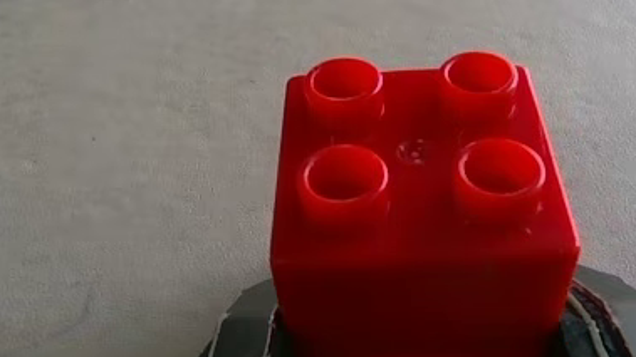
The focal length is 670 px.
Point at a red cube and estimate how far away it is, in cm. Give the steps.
Position in the image: (422, 233)
Edge pixels: (271, 246), (576, 231)
Span in the image = sqrt((576 - 271)^2 + (246 - 231)^2) = 305 px
Actual span: about 3.1 cm
Distance = focal length * actual span / span in the image = 670 * 3.1 / 305 = 6.8 cm
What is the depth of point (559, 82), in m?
0.138
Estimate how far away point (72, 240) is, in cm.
11.7
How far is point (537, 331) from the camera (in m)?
0.073
